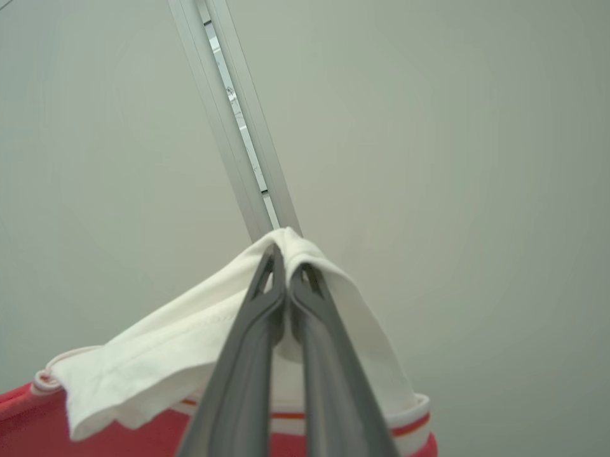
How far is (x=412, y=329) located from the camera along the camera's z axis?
43.4cm

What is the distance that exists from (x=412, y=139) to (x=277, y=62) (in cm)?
19.1

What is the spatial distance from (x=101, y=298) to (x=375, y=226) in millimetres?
451

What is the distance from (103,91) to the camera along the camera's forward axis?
1.379 ft

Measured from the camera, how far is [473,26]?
348 mm

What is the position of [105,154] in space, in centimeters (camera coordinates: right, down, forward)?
(-29.9, -11.1, 43.8)

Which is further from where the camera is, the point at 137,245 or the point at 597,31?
the point at 137,245

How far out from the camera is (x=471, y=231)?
393 mm

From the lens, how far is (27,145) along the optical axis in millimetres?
454

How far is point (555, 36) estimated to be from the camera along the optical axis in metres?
0.34

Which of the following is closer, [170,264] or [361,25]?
[361,25]

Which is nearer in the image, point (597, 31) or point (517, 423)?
point (597, 31)

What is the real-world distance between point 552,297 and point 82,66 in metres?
0.70

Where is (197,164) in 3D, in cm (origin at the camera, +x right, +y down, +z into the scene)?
(-15.0, -8.9, 42.4)

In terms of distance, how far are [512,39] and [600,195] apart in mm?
200

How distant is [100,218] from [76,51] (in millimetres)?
248

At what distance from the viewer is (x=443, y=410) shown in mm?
455

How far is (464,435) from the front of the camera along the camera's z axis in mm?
459

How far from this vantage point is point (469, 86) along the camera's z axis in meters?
0.36

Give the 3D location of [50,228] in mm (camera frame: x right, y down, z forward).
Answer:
(-423, 0, 476)

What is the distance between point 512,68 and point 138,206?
0.51 metres
